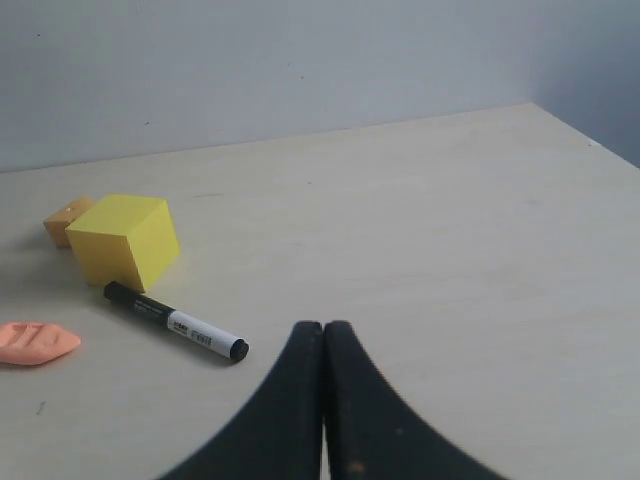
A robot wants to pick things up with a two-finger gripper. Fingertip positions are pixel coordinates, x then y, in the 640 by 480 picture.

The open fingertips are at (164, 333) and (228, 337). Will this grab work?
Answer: No

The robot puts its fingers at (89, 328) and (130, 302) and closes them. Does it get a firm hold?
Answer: No

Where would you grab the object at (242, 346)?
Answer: [[152, 338], [186, 310]]

